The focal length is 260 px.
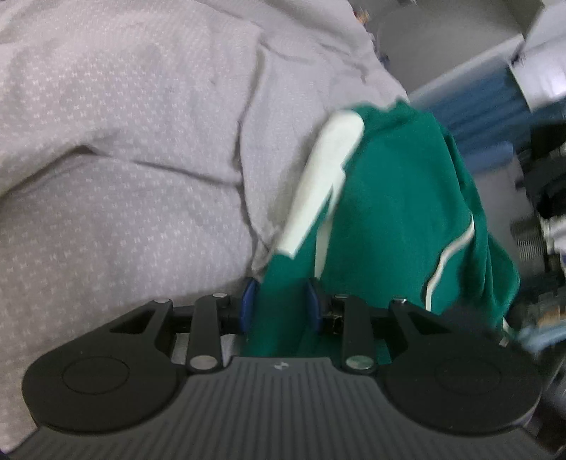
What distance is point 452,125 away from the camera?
1701 millimetres

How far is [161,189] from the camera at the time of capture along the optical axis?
0.456 feet

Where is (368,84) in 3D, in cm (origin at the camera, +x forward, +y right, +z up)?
(51.6, 18.8, 31.0)

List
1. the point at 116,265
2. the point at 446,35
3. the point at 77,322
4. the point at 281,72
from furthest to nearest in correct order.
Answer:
the point at 446,35 → the point at 281,72 → the point at 116,265 → the point at 77,322

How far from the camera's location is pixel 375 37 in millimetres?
1127

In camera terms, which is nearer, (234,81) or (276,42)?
(234,81)

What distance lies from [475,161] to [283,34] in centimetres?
132.5

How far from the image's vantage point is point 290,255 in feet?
0.565

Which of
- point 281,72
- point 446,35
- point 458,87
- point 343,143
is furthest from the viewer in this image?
point 458,87

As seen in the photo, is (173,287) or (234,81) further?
(234,81)

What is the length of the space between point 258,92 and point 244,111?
0.032 m

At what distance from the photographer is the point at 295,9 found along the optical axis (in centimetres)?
31.7

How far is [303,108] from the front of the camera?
0.945 feet

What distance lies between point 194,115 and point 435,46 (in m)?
1.425

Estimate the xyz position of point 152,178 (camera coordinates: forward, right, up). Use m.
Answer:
(0.136, -0.074, 0.025)

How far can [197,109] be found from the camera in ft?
0.587

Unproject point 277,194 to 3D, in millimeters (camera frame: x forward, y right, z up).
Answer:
(213, -5, 23)

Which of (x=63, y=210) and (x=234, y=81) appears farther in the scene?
(x=234, y=81)

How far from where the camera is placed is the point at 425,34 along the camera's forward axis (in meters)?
0.970

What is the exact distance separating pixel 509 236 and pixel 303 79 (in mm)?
2322

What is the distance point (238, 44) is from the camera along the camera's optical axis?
242 mm

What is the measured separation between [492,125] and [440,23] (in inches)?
40.33

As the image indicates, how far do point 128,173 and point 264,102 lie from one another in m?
0.159
